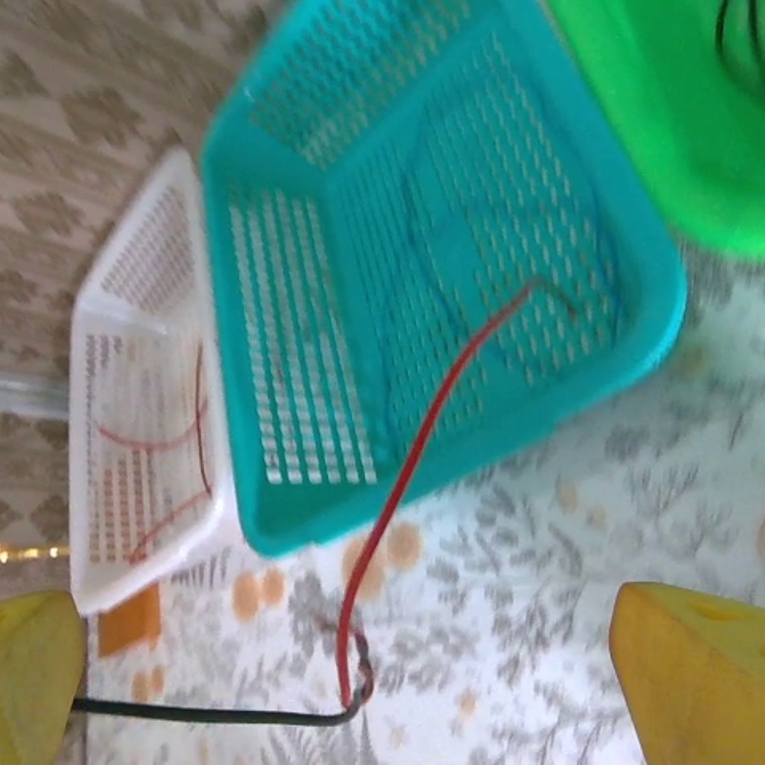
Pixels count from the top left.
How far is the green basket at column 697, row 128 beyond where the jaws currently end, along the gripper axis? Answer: around 7.3 inches
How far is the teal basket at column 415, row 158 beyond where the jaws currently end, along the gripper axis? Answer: around 16.2 inches
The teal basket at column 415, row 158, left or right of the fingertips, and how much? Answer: right 2.3 inches
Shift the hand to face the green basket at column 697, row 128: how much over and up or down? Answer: right 5.4 inches / up 2.4 inches
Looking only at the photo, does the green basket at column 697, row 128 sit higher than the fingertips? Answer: yes
